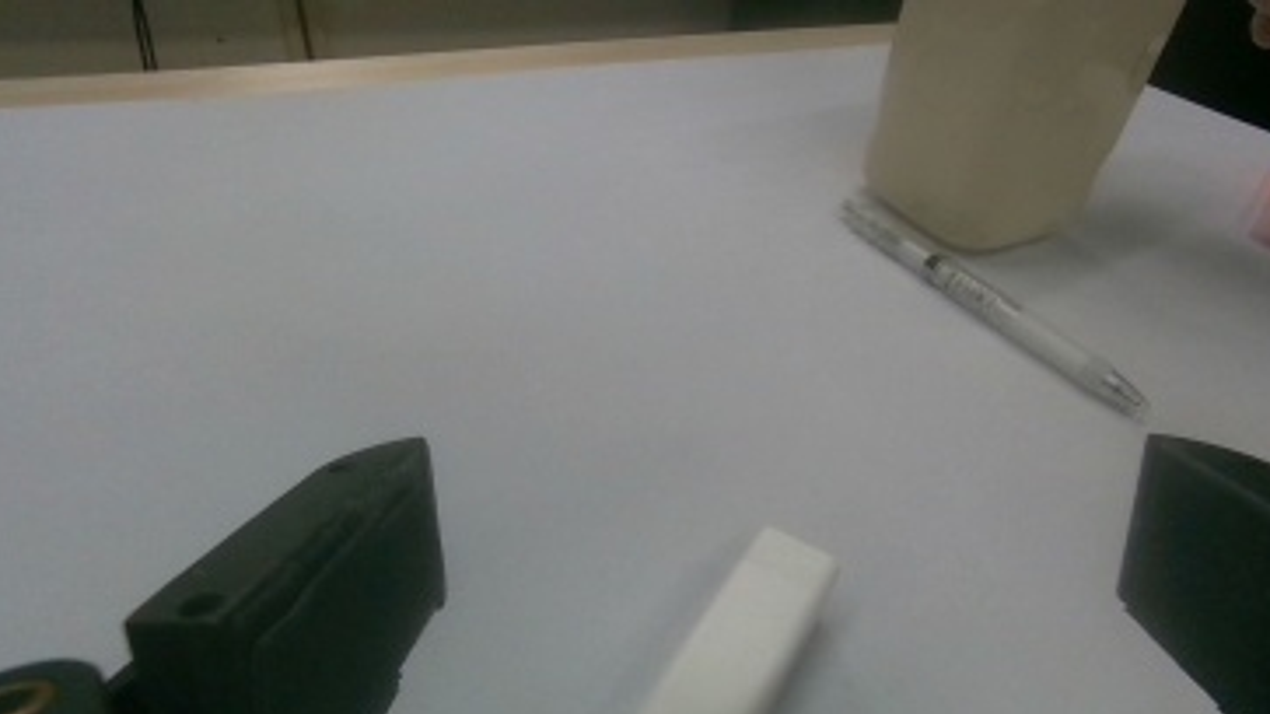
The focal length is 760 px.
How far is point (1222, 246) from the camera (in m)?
0.368
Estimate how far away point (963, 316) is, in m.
0.287
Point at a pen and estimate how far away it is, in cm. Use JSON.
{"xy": [967, 288], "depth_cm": 28.7}
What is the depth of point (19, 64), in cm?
107.8
